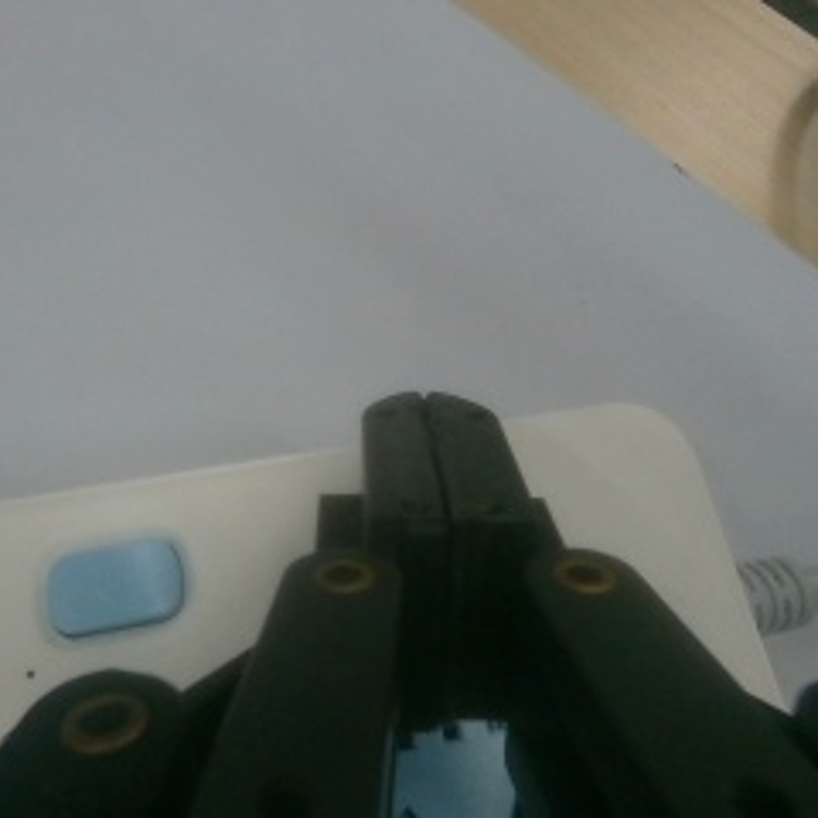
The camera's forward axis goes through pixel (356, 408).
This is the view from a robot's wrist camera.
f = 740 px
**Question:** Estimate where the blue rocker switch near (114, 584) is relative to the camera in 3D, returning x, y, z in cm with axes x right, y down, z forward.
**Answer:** [-3.4, 2.4, 10.2]

